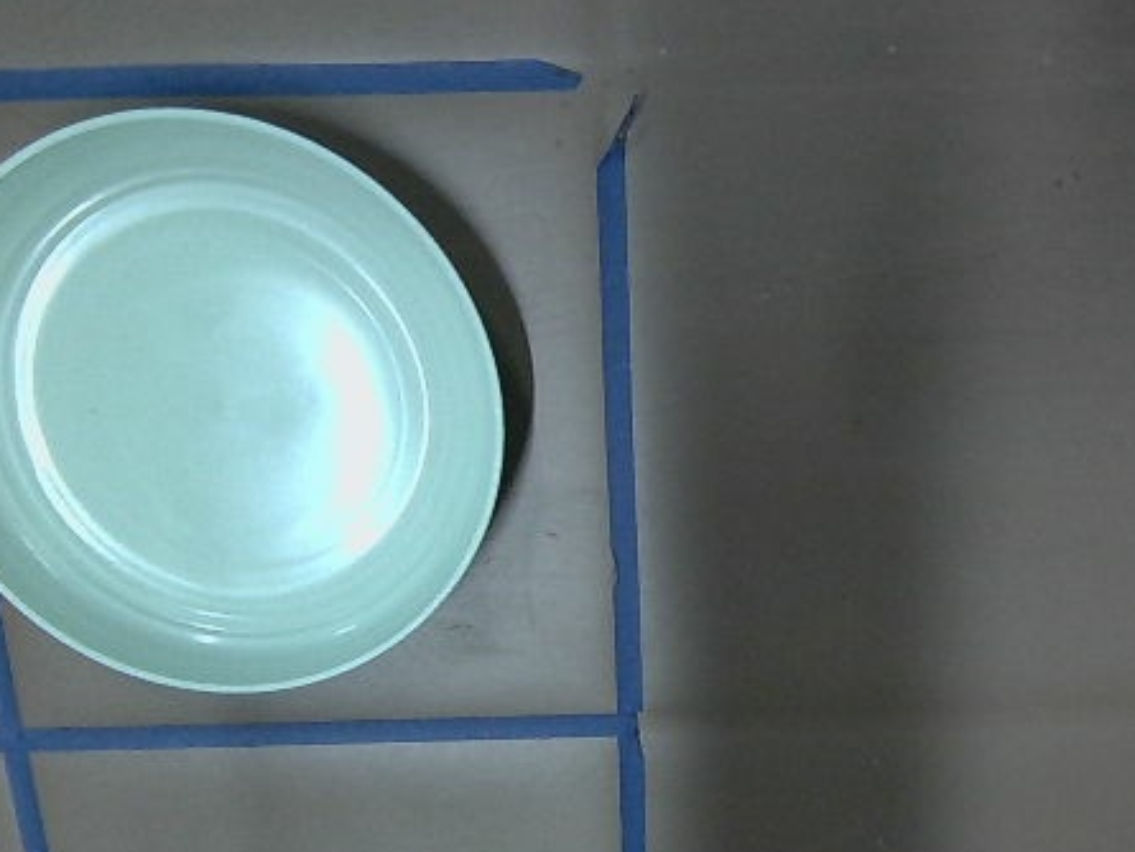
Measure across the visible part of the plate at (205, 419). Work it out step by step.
Actual span ≈ 20.1 cm
Edges: (204, 113), (204, 690)
Span in the image = 690 - 113 = 577 px
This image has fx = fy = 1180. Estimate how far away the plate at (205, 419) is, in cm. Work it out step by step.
Distance from the camera = focal length × actual span / span in the image = 1180 × 20.1 / 577 = 41.1 cm
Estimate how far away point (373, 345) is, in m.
0.417
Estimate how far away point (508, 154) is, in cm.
40.5
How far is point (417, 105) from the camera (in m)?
0.400
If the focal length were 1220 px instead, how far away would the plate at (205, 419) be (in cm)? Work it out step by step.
Distance from the camera = focal length × actual span / span in the image = 1220 × 20.1 / 577 = 42.5 cm
